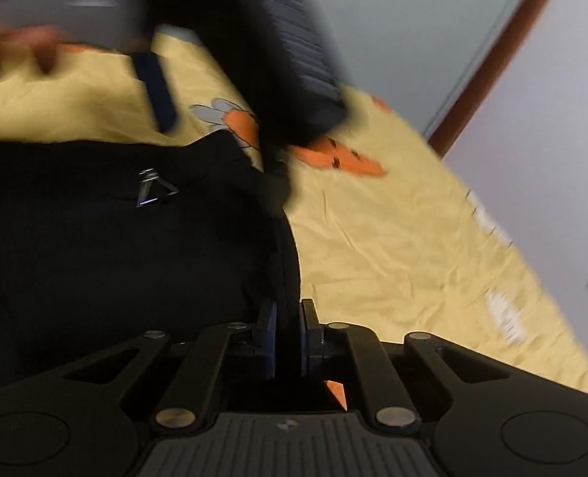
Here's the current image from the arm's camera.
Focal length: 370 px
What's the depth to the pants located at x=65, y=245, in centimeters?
Around 17.5 cm

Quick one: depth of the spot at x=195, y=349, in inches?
Around 3.3 in

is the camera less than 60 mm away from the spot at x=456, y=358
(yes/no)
No

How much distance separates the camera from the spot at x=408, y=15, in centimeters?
Around 82.1 cm

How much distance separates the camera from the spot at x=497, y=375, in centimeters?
Around 7.0 cm

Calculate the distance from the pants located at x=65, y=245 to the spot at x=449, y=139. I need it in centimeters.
Around 131.3 cm

